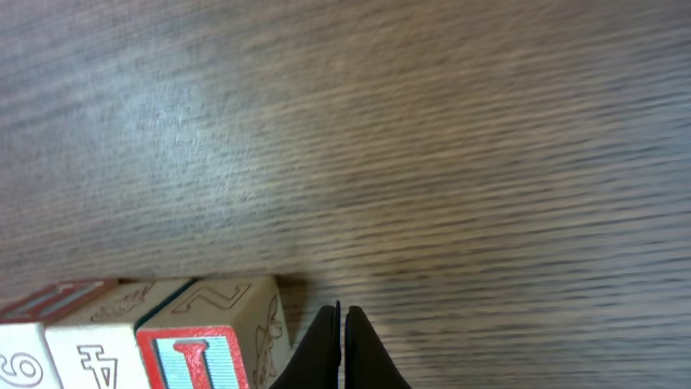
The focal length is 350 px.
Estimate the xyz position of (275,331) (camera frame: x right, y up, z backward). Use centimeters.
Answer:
(-2.1, -4.3, -10.9)

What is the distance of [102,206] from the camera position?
123mm

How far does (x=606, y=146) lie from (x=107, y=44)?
0.151m

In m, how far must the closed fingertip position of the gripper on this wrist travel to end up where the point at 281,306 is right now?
0.030

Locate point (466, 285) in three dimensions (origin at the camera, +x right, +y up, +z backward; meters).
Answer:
(0.038, -0.028, -0.106)

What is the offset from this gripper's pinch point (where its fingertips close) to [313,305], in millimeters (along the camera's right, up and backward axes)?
(-9, -2, -22)

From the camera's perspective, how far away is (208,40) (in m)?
0.105

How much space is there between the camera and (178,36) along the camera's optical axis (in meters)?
0.106

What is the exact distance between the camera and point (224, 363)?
86mm

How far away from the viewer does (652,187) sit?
9.3 centimetres

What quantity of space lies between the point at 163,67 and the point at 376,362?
0.104m

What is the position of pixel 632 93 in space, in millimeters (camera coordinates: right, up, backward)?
(75, 26, -89)

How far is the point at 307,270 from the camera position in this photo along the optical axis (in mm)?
114

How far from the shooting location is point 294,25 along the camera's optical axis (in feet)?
0.328

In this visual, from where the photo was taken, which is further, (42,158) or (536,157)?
(42,158)

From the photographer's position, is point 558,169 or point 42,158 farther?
point 42,158

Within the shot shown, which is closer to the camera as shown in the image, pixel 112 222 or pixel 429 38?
pixel 429 38

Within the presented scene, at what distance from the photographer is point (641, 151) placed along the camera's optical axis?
3.60 inches

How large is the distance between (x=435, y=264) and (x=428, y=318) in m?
0.018

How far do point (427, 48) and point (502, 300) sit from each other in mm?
77

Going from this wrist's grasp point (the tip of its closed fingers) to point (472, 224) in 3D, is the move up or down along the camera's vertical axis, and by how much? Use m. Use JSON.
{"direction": "up", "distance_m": 0.026}

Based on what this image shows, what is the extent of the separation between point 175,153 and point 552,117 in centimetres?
11.3

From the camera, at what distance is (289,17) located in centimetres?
10.0

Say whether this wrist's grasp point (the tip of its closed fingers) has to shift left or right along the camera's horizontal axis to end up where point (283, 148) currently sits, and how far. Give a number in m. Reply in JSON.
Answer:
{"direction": "left", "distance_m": 0.018}
